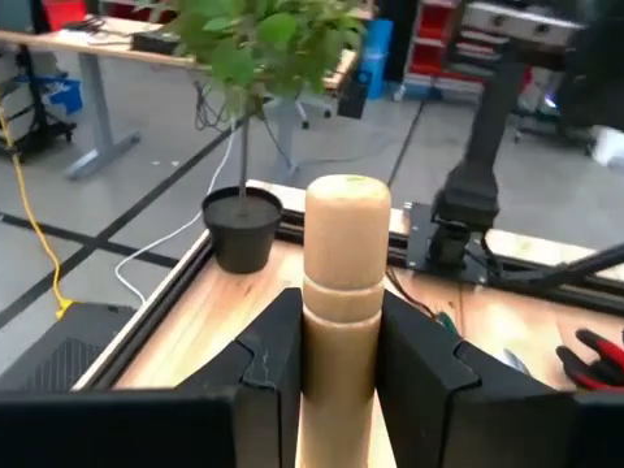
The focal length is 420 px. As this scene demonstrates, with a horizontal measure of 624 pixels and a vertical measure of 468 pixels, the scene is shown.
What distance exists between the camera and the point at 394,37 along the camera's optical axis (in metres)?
4.29

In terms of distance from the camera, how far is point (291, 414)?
78mm

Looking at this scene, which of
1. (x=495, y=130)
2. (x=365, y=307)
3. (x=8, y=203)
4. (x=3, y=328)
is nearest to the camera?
(x=365, y=307)

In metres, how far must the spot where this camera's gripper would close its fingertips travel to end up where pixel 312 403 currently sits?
0.03

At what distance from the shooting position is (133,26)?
7.553 ft

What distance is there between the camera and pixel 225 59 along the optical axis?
437mm

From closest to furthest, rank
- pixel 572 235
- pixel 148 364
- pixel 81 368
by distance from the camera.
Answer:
pixel 148 364 → pixel 81 368 → pixel 572 235

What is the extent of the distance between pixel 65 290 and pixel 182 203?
2.702 feet

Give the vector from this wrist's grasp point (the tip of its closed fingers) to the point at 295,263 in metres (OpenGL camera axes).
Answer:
(-0.034, -0.027, -0.571)

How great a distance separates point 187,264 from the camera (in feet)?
2.06

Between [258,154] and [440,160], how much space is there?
140.6 cm

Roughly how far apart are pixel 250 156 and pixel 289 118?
1.536ft

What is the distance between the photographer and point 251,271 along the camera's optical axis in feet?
2.11

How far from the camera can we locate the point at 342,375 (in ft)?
0.29

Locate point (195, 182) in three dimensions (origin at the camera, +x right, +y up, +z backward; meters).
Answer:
(-0.722, 0.316, -2.582)

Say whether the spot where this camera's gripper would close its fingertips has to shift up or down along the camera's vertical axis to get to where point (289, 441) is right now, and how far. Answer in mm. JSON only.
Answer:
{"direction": "down", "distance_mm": 17}

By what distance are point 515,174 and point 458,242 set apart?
9.307 feet

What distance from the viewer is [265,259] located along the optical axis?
65.2 centimetres

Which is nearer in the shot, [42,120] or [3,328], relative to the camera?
[3,328]

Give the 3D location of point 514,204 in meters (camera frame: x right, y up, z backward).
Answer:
(1.307, 0.188, -2.764)

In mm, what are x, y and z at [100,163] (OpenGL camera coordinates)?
(-1359, 454, -2652)

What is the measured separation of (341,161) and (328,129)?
0.60 metres

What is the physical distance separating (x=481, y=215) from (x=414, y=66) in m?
4.23

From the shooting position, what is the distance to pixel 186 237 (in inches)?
83.37

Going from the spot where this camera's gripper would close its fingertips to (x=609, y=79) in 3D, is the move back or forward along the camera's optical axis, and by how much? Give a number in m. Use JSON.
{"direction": "forward", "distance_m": 0.082}

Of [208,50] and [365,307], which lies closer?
[365,307]
